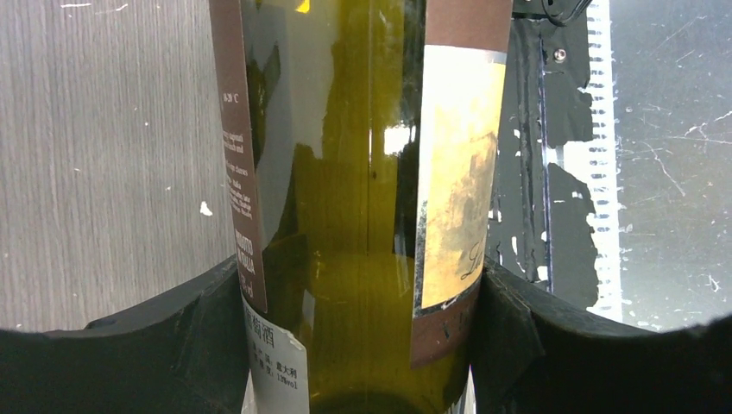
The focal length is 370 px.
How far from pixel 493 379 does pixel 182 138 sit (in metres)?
0.236

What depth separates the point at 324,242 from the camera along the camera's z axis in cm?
7.8

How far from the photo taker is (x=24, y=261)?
0.231 meters

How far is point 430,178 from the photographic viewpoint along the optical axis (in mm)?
76

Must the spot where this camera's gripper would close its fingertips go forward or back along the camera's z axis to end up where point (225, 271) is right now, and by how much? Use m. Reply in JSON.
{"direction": "back", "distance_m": 0.037}

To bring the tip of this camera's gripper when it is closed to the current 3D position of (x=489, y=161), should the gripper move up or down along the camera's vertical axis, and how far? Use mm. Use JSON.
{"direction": "up", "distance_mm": 29}

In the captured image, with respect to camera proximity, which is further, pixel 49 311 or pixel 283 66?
pixel 49 311

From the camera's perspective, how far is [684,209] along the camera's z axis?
0.321 metres

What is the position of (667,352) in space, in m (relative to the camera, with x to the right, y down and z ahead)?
(0.037, 0.017, 0.045)

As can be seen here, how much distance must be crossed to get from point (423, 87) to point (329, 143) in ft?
0.068

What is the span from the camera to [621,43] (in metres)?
0.312

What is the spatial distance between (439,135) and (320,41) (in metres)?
0.029

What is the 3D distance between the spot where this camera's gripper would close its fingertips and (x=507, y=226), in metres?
0.183

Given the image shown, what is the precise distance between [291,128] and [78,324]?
252 millimetres

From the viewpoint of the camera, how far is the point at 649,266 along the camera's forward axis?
31.4 cm

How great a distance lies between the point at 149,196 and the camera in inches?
9.64

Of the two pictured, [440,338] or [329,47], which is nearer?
[329,47]

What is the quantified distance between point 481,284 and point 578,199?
0.241 m

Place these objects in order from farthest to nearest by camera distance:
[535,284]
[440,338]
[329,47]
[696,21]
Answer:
[696,21] > [535,284] > [440,338] > [329,47]

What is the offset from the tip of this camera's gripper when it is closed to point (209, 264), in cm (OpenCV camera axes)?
(-10.3, 1.9, 10.2)

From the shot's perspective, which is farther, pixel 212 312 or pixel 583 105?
pixel 583 105

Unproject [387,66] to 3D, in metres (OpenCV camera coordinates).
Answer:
(0.004, -0.026, 0.067)

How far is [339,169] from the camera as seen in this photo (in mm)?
73

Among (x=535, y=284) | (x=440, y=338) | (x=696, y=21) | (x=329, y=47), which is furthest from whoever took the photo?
(x=696, y=21)

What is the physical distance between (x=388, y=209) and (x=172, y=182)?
8.59 inches

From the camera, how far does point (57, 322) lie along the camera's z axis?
0.234 meters

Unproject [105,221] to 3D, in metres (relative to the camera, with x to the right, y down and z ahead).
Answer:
(-0.169, 0.008, 0.240)
